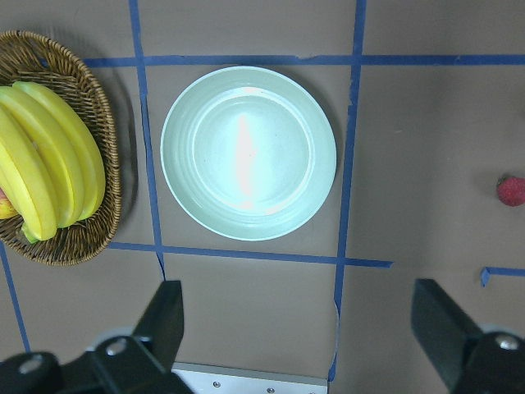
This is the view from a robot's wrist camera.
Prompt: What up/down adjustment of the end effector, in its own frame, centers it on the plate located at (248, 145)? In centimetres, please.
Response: 3.7 cm up

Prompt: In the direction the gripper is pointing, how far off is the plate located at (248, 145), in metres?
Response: 0.290 m

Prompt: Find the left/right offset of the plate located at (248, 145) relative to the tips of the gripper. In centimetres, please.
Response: 4.0 cm left

